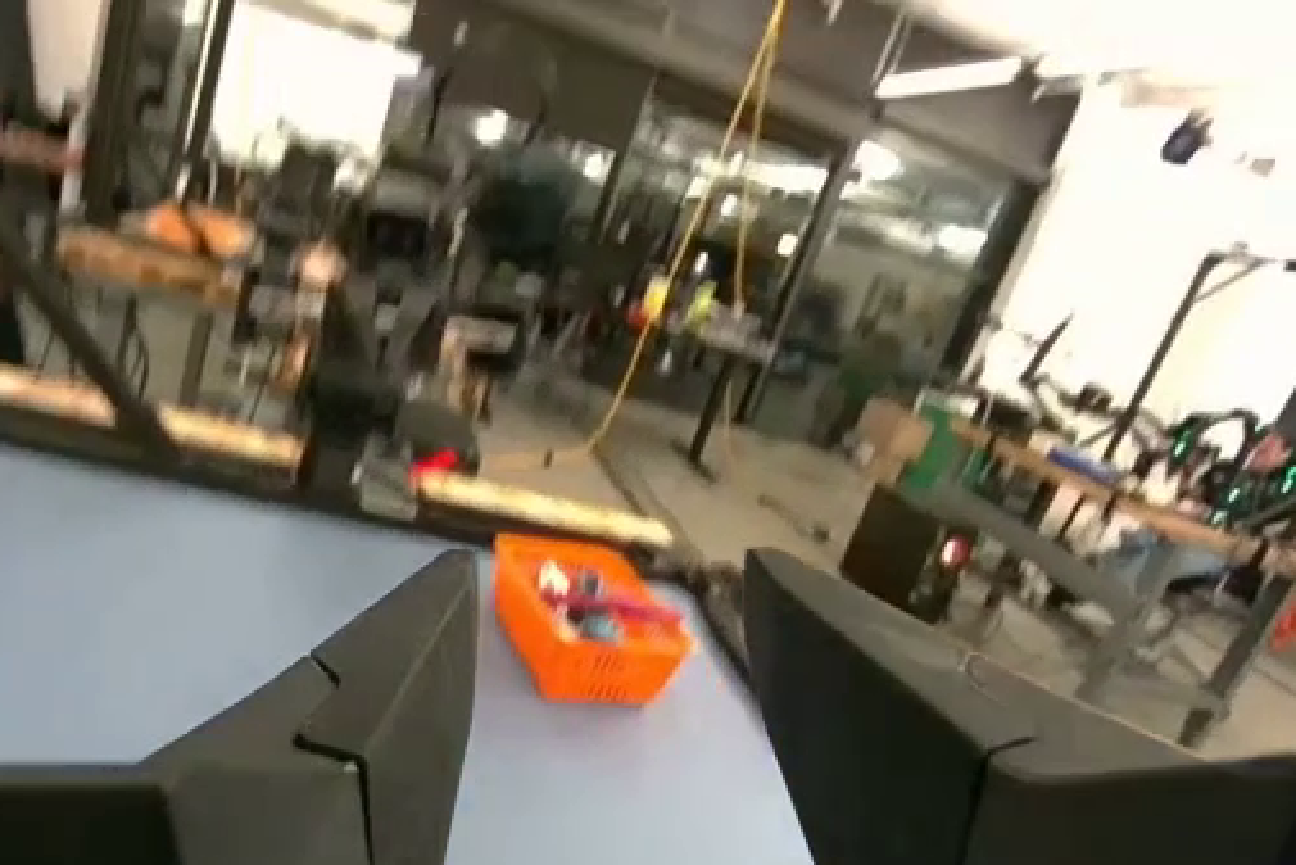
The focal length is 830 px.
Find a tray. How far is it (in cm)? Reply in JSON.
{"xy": [619, 655], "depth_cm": 58.9}
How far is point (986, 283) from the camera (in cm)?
515.2
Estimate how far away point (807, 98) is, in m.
4.659
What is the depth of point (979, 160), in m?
4.892
